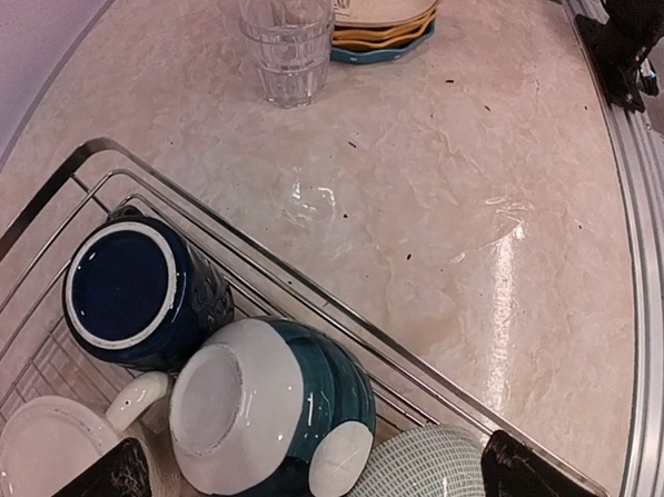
The blue plate at x=390, y=55 or the bowl at x=271, y=405: which is farther from the fingertips of the gripper?
Answer:
The blue plate
If the goal is clearance from the navy mug, is the correct sideways move for the gripper right or left?
Answer:
Right
Starting at the bowl at x=271, y=405 in the picture, would you move down or up to reach the navy mug?
Answer:
Up
